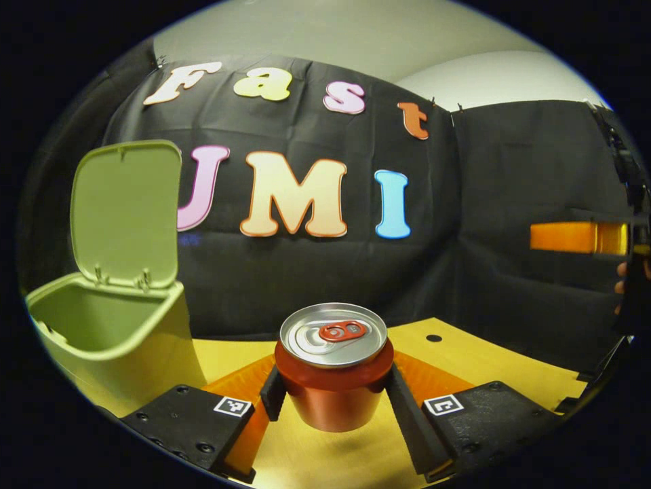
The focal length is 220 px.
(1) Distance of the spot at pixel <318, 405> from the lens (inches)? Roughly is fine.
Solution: It's about 3 in away.
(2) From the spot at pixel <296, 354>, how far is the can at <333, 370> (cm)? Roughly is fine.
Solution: It comes to 2 cm.
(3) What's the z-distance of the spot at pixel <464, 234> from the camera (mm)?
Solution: The depth is 853 mm.
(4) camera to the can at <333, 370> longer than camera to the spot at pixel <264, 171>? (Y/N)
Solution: N
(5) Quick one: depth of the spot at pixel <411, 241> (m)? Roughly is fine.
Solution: About 0.77 m from the camera.
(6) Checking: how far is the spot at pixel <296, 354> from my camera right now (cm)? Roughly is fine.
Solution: 9 cm.
